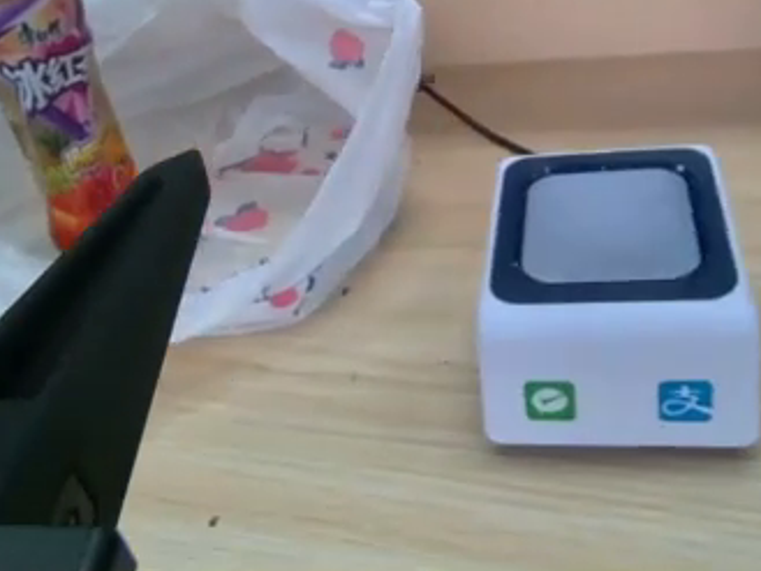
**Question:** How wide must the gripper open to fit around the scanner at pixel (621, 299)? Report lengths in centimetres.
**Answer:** 9.1 cm

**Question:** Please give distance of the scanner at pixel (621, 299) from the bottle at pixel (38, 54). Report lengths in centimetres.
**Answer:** 32.3 cm

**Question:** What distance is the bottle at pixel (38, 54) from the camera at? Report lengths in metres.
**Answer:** 0.392 m

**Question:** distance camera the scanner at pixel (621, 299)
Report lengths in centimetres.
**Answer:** 26.1 cm

